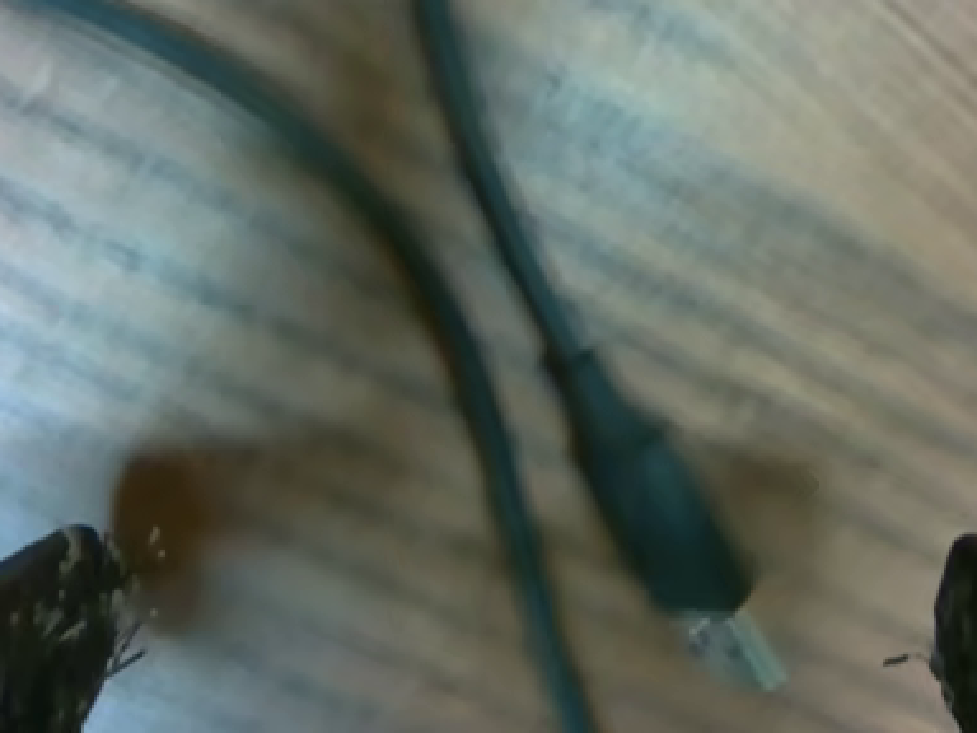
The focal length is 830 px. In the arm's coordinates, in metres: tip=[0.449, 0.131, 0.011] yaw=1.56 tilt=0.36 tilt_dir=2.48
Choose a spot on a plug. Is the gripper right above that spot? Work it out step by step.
Plug: at (675, 543)
Where the gripper would land: (511, 512)
Gap right in the image ≈ 0.023 m
Gap up in the image ≈ -0.006 m
Image right, in the arm's axes = (cos(yaw), sin(yaw)) = (cos(1.56), sin(1.56)) = (0.011, 1.000)
Image up, in the arm's axes = (-sin(yaw), cos(yaw)) = (-1.000, 0.011)
Move = gap right × image right + gap up × image up = 0.023 × (0.011, 1.000) + (-0.006) × (-1.000, 0.011) = (0.006, 0.023) m
Target = tip + move = (0.449, 0.131) + (0.006, 0.023) = (0.455, 0.154) m
Length of the move = √(0.006² + 0.023²) = 0.024 m
Lined up (within 0.02 m)? 0.024 ≥ 0.02, so no
